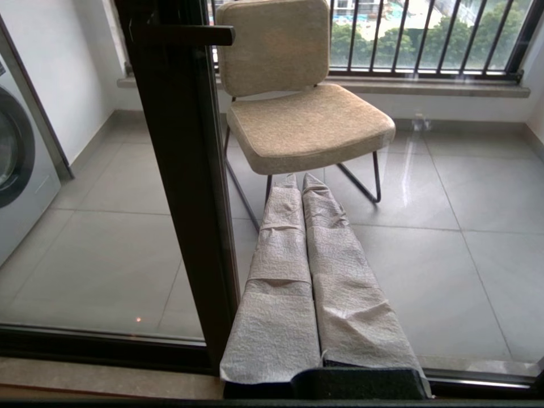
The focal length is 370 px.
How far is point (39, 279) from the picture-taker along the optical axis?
1.43 metres

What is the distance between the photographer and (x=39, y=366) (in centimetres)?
115.3

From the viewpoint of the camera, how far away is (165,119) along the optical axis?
54.1 cm

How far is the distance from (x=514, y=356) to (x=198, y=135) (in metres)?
1.23

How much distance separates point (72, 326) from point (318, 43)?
1.52 m

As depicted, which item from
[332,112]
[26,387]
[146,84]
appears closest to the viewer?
[146,84]

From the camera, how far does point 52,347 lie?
1170 millimetres

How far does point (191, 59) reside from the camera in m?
0.48

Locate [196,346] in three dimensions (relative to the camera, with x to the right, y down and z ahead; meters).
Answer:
(-0.228, 0.439, 1.121)

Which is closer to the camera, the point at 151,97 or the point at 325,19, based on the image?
the point at 151,97

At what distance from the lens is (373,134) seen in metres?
1.42

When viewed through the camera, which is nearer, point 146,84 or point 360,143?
point 146,84

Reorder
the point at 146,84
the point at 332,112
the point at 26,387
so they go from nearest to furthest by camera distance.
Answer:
the point at 146,84 < the point at 26,387 < the point at 332,112

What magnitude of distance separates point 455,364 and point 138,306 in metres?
1.09

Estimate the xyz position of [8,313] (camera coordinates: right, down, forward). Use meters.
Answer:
(-0.969, 0.402, 1.341)

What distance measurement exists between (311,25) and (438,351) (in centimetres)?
137.3

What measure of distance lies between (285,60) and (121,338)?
50.99 inches

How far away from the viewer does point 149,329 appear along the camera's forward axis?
127.8 cm

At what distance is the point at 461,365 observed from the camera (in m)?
1.16

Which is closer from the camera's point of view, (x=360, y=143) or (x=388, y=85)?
(x=360, y=143)

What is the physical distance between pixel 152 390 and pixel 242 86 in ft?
4.06

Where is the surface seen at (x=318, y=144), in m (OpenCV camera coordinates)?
(0.177, -0.219, 1.390)

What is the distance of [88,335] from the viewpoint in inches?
45.36
